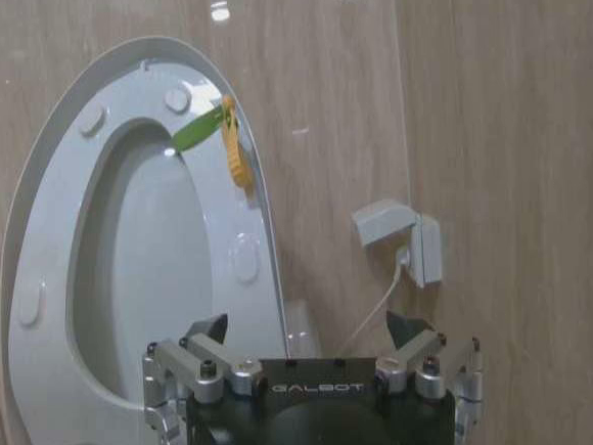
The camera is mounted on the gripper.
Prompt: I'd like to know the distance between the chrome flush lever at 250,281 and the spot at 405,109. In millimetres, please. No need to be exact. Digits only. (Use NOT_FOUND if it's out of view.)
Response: NOT_FOUND

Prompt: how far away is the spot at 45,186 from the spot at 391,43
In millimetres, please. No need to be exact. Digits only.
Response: 693

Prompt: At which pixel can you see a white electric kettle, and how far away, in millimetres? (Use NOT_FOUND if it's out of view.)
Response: NOT_FOUND

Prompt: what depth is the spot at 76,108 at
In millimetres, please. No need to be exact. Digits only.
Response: 521

